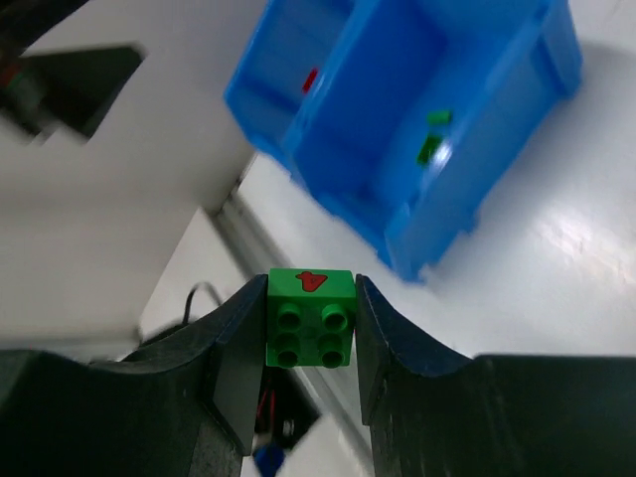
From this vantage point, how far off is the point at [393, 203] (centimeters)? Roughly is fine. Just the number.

41

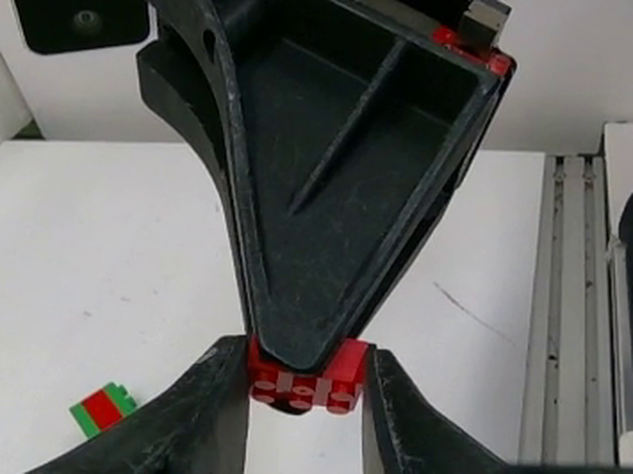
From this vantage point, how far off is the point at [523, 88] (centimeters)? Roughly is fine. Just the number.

75

